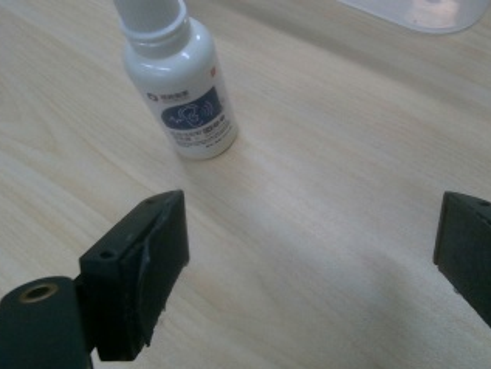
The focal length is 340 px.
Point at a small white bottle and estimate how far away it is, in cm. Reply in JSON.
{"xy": [178, 82], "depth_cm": 10.7}
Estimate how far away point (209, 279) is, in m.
0.13
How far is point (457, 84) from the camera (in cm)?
16.0
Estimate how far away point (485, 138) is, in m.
0.15
